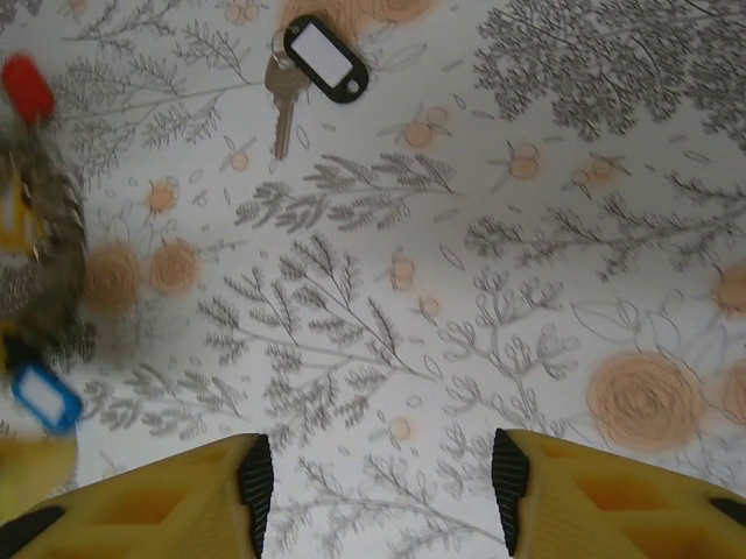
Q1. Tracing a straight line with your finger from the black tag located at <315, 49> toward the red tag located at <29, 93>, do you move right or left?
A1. left

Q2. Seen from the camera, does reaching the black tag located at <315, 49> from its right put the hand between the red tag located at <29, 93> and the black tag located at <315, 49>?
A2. no

